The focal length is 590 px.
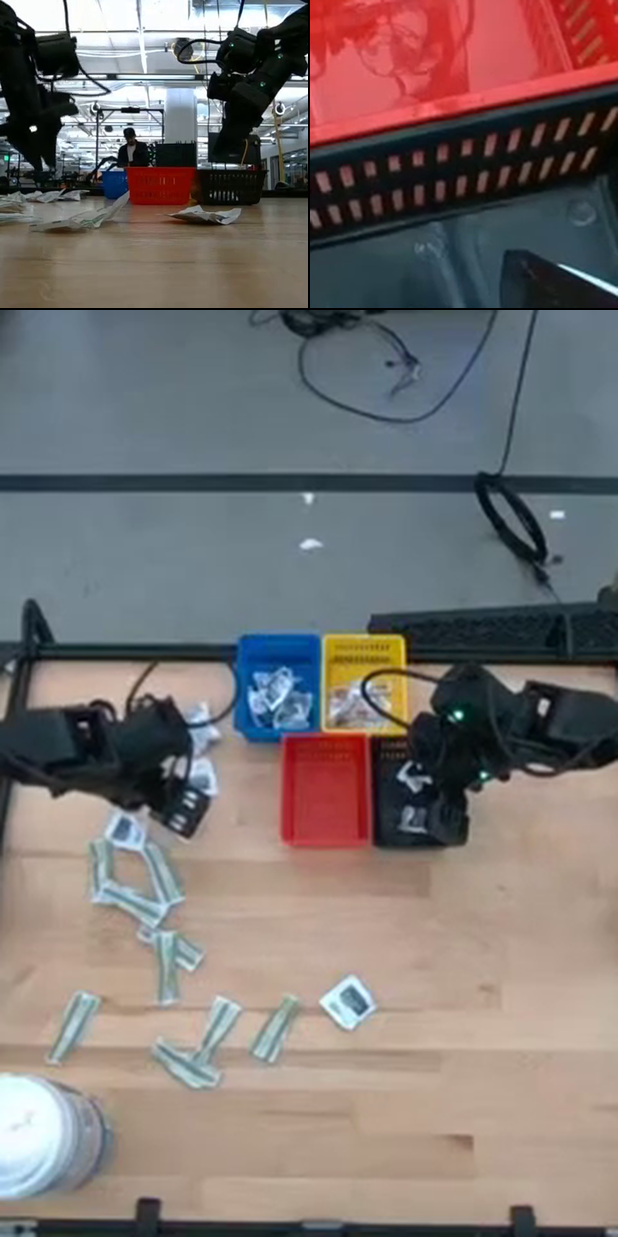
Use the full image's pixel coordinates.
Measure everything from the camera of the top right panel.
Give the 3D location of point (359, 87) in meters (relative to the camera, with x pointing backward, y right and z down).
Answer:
(-0.211, -0.038, -0.024)

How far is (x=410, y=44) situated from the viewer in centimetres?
21.8

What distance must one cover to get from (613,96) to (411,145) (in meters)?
0.054

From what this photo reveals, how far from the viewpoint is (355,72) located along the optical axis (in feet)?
0.697

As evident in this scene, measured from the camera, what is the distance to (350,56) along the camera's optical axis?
0.704 ft

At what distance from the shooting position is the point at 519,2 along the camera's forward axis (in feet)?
0.747

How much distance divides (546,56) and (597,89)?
0.064 metres

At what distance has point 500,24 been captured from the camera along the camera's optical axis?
224mm

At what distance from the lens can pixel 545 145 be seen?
177 millimetres

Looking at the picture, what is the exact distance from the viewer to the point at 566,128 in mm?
172

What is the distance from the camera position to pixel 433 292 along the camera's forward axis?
19.0 centimetres

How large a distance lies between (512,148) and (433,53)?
2.48 inches

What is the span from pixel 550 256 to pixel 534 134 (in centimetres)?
4.9

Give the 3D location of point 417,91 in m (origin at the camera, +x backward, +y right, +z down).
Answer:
(-0.213, -0.018, -0.023)

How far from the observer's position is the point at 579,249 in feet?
0.655

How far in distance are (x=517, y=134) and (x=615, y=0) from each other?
5.9cm

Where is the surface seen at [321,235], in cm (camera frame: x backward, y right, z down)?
(-18.8, -4.7, 2.7)
